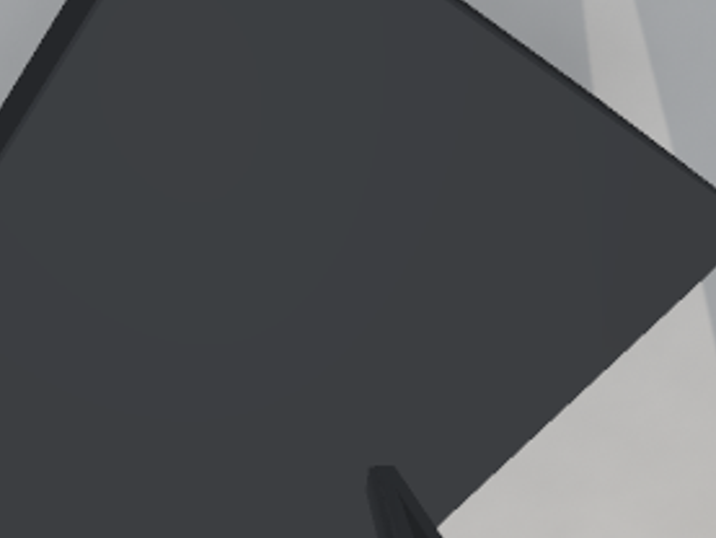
Please tell me the depth of the spot at column 179, row 252 as seen from the camera.
About 16.6 centimeters
Please tell me the depth of the box @ column 233, row 301 as seen from the camera.
About 17.5 centimeters
Please tell me the depth of the spot at column 533, row 239 as seen from the camera.
About 18.2 centimeters
Please tell me the depth of the spot at column 600, row 236 as seen from the camera.
About 18.5 centimeters
Please tell me the depth of the spot at column 164, row 148 as seen from the camera.
About 15.3 centimeters
Please tell me the depth of the spot at column 104, row 112 as seen from the camera.
About 14.7 centimeters
please estimate depth for the spot at column 487, row 270
About 18.3 centimeters
